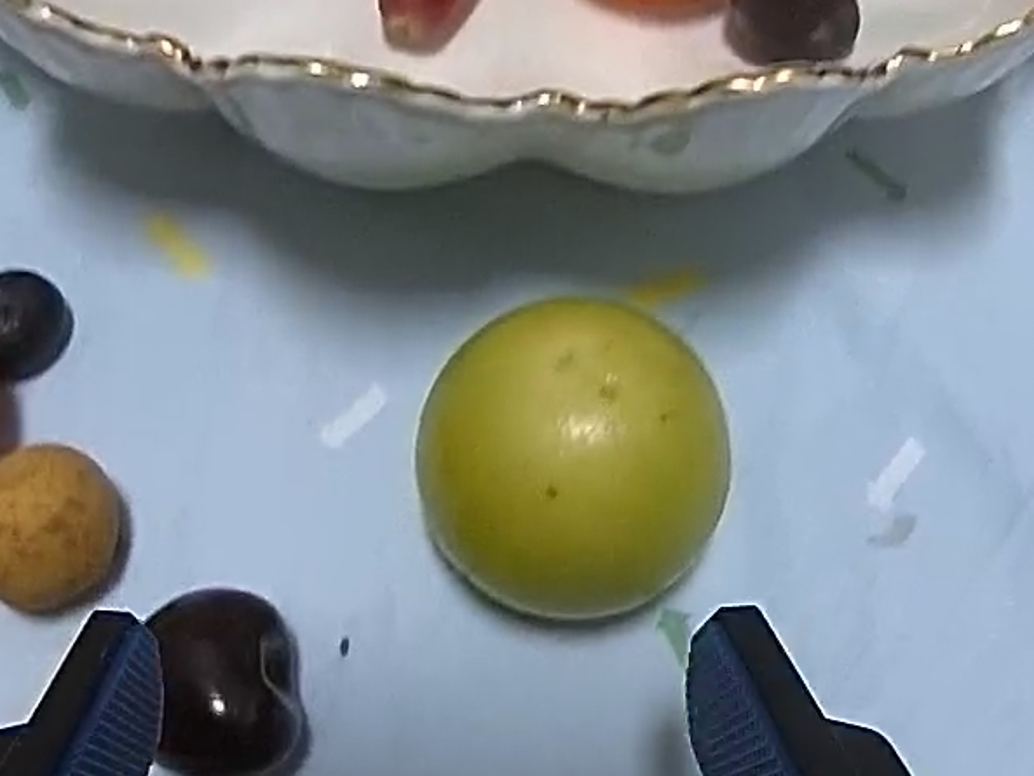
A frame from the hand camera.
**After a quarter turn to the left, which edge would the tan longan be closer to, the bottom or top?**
Bottom

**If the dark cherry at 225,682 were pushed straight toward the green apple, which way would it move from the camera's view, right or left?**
Right

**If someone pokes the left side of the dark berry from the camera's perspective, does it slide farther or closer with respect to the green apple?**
Closer

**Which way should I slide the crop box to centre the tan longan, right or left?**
Left

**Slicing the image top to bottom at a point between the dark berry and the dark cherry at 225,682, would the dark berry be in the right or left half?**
Left

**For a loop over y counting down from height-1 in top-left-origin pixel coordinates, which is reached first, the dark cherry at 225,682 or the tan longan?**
The dark cherry

